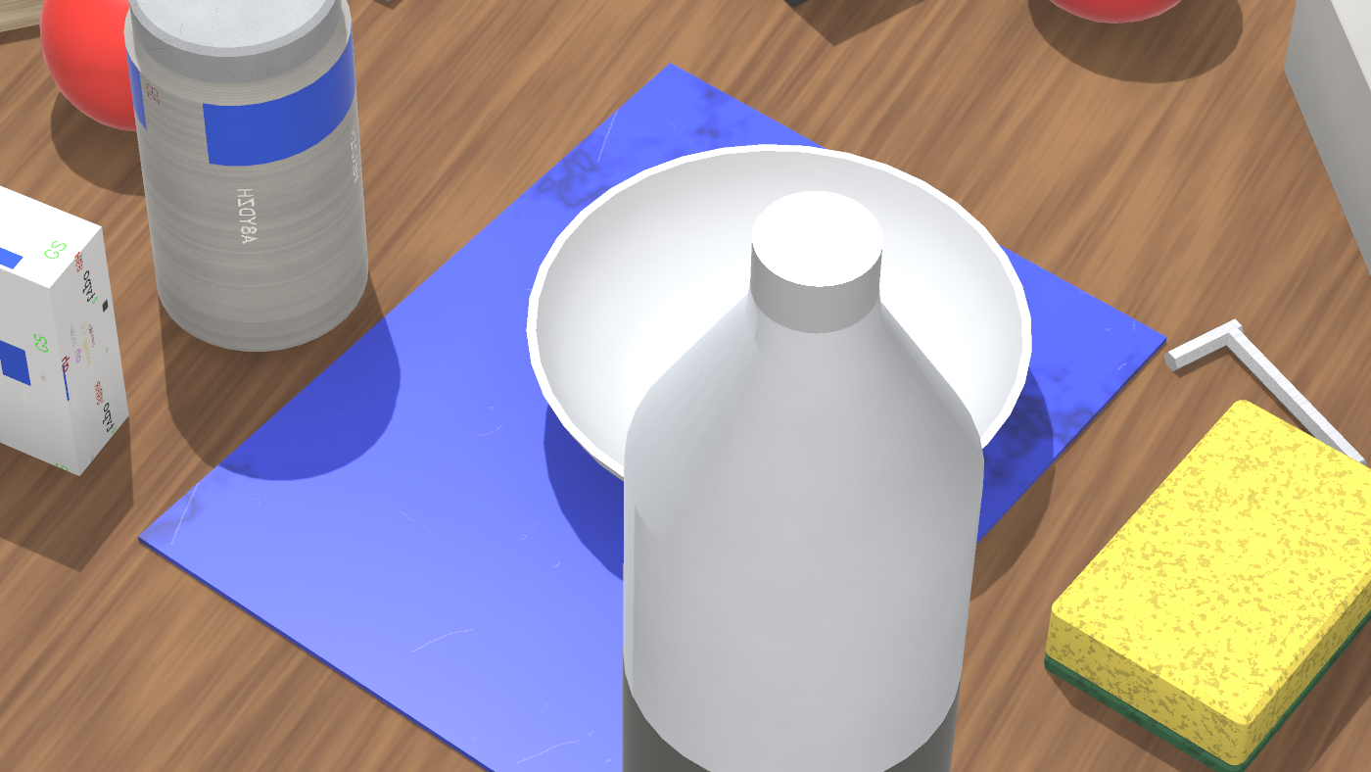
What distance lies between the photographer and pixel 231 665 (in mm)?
1183

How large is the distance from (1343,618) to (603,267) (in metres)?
0.268

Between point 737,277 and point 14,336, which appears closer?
point 14,336

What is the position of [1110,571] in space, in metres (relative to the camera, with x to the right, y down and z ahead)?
(0.130, 0.057, 1.174)

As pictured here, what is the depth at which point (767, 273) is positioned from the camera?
0.874 meters

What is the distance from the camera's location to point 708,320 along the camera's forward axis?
4.172 ft

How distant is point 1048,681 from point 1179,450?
0.347 feet

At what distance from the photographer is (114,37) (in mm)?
1287

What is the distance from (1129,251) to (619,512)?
0.685ft

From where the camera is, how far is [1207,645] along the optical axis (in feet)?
3.791

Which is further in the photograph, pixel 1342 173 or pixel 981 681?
pixel 1342 173

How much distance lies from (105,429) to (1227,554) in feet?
1.180

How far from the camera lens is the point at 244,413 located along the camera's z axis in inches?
49.23

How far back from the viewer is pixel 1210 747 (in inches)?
45.49

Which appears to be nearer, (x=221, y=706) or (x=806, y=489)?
(x=806, y=489)

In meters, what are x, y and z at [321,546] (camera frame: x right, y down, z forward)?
(-0.115, 0.051, 1.212)

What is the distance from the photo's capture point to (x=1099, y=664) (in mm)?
1166

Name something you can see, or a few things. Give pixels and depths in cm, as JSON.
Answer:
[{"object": "bottle", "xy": [799, 525], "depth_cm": 90.2}]
